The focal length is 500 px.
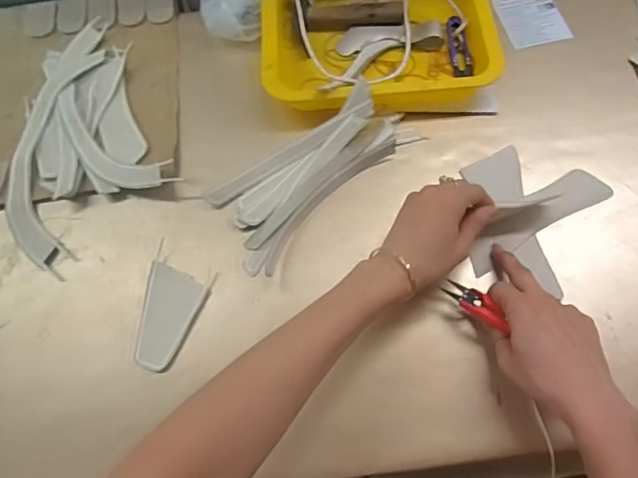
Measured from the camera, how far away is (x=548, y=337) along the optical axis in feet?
1.166

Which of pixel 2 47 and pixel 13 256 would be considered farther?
pixel 2 47

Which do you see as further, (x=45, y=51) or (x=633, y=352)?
(x=45, y=51)

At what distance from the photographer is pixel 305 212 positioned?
49.4 centimetres

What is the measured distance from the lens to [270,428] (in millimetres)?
331

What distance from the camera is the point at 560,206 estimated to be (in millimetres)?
465

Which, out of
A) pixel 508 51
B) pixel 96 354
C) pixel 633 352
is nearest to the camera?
pixel 633 352

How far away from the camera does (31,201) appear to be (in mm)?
525

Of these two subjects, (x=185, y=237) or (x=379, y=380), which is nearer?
(x=379, y=380)

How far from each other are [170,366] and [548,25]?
1.804ft

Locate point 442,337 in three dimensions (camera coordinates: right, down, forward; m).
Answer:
(0.111, 0.087, 0.433)

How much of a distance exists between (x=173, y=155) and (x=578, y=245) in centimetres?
41.4

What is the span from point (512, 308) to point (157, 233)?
0.337 metres

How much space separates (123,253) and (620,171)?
49.9cm

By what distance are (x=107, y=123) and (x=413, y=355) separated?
1.293 ft

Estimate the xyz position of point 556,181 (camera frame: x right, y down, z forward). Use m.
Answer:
(0.240, -0.058, 0.473)

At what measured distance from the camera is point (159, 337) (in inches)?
18.31

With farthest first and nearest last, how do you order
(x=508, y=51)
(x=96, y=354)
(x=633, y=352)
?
(x=508, y=51), (x=96, y=354), (x=633, y=352)

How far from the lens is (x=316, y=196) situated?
498 mm

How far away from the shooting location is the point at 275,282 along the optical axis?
47.6 cm

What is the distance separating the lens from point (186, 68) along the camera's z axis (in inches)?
22.70

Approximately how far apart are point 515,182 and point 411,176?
0.106 meters

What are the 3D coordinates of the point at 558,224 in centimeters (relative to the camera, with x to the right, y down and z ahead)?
(23.5, -1.4, 46.0)
